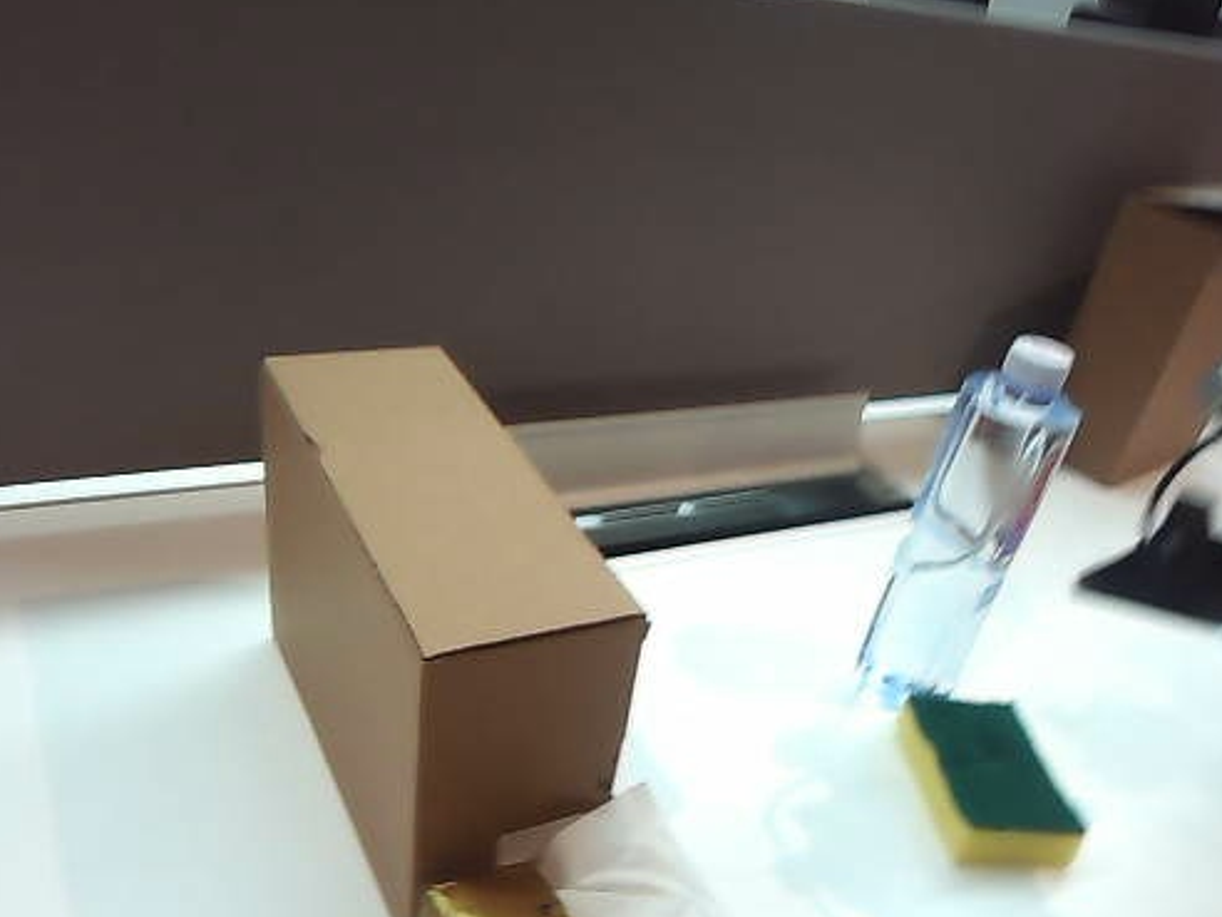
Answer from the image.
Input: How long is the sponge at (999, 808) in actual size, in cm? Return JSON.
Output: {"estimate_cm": 10.8}
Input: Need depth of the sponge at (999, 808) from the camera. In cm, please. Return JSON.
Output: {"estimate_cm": 59.2}
